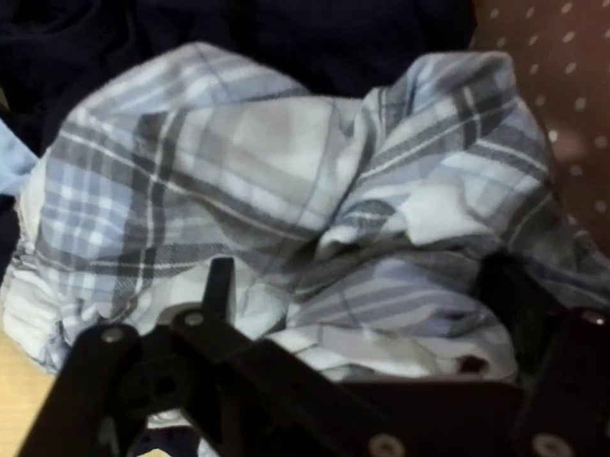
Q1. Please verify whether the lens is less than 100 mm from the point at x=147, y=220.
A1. No.

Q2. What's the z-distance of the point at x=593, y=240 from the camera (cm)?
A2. I'd say 19.2 cm.

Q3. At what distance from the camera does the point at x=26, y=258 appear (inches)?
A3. Its depth is about 8.7 in.

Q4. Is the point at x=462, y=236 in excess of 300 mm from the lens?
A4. No.

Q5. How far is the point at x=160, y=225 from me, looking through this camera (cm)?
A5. About 16.3 cm.

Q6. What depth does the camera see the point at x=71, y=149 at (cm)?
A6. Its depth is about 16.0 cm.

